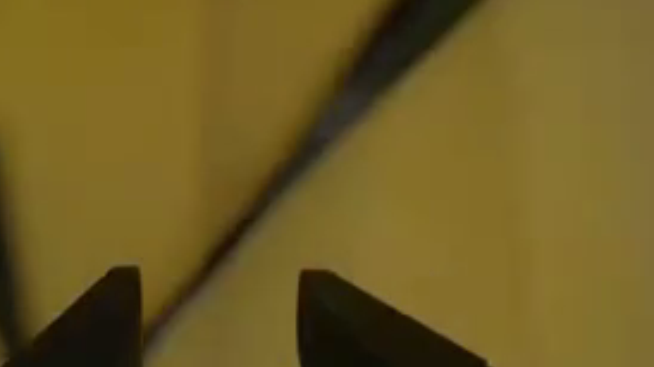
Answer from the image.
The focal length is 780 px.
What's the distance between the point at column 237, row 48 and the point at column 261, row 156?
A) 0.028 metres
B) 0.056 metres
A
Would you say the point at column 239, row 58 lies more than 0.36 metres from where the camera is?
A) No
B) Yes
A
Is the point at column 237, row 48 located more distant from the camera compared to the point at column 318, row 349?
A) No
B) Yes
B
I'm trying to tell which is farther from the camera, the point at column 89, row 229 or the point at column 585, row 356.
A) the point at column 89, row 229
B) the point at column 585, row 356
B
